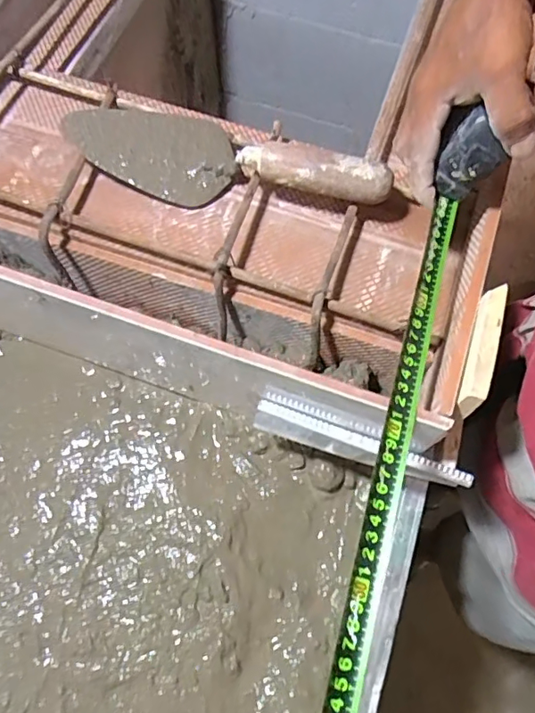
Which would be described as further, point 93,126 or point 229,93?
point 229,93

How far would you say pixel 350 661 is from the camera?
292 millimetres

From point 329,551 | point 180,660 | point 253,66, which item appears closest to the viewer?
point 180,660

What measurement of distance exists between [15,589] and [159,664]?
136 mm

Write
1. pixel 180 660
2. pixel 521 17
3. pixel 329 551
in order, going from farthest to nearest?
1. pixel 329 551
2. pixel 180 660
3. pixel 521 17

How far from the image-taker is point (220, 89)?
1.119 meters

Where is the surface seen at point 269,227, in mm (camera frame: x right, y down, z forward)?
(2, -118, 480)

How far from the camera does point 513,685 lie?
1.032m

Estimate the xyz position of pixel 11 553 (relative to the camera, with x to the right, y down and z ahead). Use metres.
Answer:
(-0.222, 0.170, 0.453)

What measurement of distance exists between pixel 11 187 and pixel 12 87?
0.130 meters

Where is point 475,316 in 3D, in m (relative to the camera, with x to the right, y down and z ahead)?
(0.147, -0.028, 0.370)

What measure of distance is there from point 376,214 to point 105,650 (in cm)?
44.1

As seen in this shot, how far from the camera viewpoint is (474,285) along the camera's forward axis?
38.9cm

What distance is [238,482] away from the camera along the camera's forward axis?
1.585 feet

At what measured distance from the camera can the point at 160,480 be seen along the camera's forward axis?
1.586 feet

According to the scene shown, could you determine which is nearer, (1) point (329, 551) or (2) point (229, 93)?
(1) point (329, 551)

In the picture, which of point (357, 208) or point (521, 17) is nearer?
point (521, 17)

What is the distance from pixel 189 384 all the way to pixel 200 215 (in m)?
0.161

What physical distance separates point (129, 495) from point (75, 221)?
0.250 m

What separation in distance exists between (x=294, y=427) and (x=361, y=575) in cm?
13.7

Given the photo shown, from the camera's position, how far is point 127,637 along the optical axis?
43.2cm

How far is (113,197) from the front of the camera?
0.495 meters

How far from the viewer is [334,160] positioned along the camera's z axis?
1.421ft
